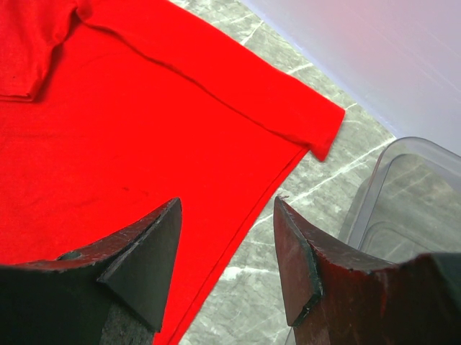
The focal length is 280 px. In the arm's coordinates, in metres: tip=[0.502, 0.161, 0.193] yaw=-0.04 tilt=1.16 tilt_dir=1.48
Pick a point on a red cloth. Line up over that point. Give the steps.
Red cloth: pixel (148, 111)
Spot straight below the gripper: (214, 229)
Gap right in the picture ≈ -0.085 m
Gap up in the picture ≈ 0.142 m
Picture right, in the arm's axes = (cos(yaw), sin(yaw)) = (cos(-0.04), sin(-0.04)) = (0.999, -0.040)
Picture up, in the arm's axes = (-sin(yaw), cos(yaw)) = (0.040, 0.999)
Move = gap right · picture right + gap up · picture up = -0.085 · (0.999, -0.040) + 0.142 · (0.040, 0.999) = (-0.079, 0.145) m
Goal = tip + move = (0.502, 0.161) + (-0.079, 0.145) = (0.423, 0.306) m
Distance to move = √((-0.079)² + 0.145²) = 0.165 m
Lined up already (within 0.02 m)? 0.165 ≥ 0.02, so no
